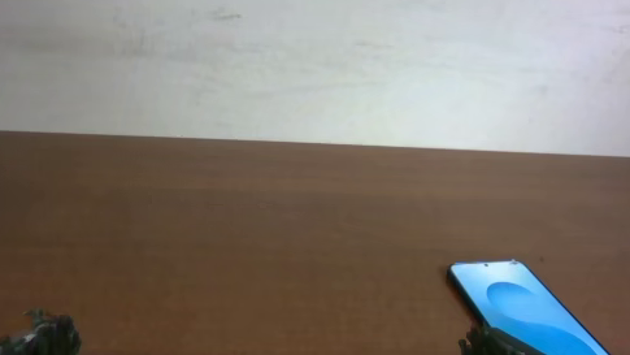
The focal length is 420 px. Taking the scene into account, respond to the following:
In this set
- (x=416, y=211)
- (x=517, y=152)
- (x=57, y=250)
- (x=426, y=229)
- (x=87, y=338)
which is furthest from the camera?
(x=517, y=152)

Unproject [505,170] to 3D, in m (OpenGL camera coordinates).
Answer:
(0.266, 0.008, -0.614)

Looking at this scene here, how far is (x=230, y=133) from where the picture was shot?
620mm

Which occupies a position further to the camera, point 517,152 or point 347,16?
point 517,152

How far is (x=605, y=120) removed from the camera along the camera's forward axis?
0.668 metres

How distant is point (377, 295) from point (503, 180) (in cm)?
31.8

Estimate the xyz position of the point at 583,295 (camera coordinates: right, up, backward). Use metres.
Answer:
(0.237, -0.105, -0.387)

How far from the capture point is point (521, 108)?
0.646 meters

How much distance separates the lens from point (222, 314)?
321 mm

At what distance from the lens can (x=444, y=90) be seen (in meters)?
0.621

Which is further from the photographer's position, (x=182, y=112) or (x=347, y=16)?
(x=182, y=112)

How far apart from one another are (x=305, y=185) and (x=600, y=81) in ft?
1.500

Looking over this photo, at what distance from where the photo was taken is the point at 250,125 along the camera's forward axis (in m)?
0.618

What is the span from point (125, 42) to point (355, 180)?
0.353 m

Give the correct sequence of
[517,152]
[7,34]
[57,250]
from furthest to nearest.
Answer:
[517,152] > [7,34] > [57,250]

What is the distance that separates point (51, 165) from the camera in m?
0.504

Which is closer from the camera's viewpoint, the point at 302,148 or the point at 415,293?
the point at 415,293

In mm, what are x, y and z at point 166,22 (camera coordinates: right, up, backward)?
(-193, 201, -542)

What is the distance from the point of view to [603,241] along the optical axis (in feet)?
1.555

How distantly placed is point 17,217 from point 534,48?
0.669 m

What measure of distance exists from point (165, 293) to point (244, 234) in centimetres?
10.6

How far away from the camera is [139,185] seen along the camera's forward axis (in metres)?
0.484

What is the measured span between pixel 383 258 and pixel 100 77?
44.9 cm
